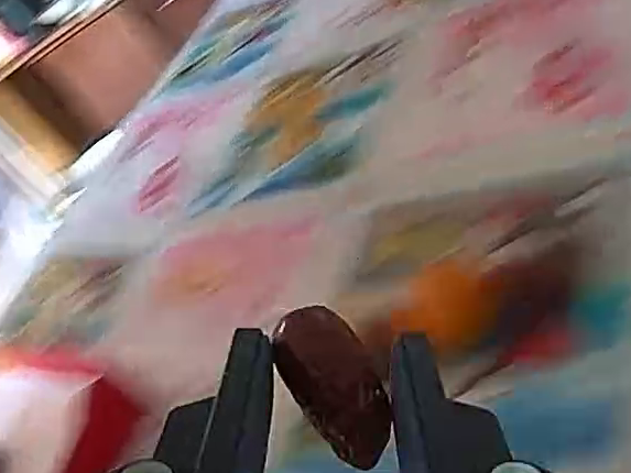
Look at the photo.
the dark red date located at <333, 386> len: 3.1 centimetres
